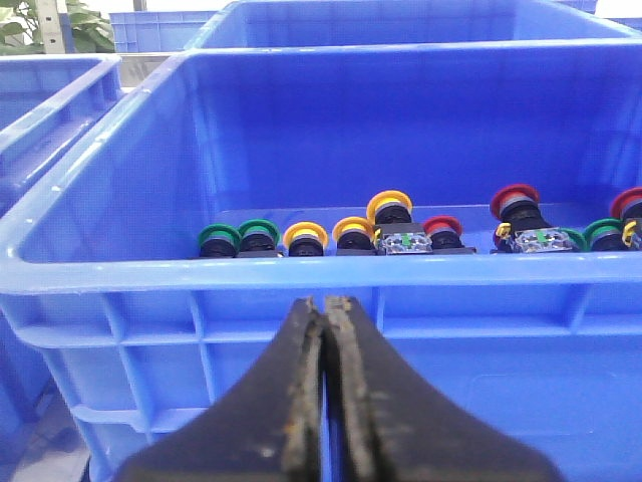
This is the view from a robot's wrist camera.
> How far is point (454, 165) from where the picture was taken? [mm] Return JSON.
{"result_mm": 483}
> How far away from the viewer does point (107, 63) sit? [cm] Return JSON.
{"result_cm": 40.7}
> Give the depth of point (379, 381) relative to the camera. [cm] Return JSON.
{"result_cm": 7.7}
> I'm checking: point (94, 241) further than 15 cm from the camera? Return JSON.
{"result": true}
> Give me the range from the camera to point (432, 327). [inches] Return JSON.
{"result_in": 7.0}
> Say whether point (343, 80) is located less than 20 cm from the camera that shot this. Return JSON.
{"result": false}
